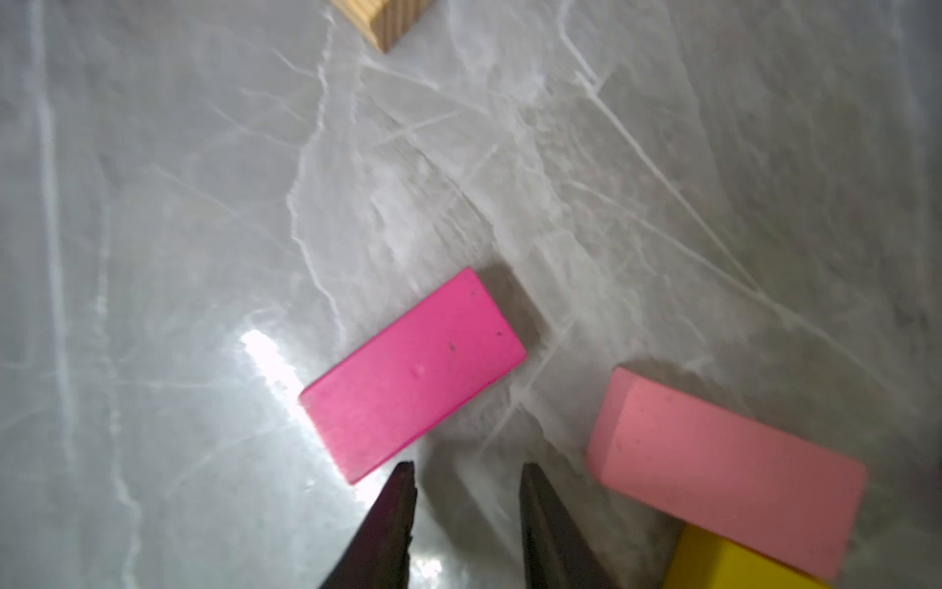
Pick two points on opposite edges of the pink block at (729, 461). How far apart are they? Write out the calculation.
Real size ~ 2.8 cm
Edges: (703, 527), (747, 418)
Apparent size = sqrt((747 - 703)**2 + (527 - 418)**2) = 118 px
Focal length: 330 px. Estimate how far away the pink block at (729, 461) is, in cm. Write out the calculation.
Depth = focal length * real size / apparent size = 330 * 2.8 / 118 = 7.8 cm
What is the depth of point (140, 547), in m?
0.11
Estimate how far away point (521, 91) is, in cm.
10.8
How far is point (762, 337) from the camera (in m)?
0.10
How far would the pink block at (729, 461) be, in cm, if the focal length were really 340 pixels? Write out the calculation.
Depth = focal length * real size / apparent size = 340 * 2.8 / 118 = 8.1 cm
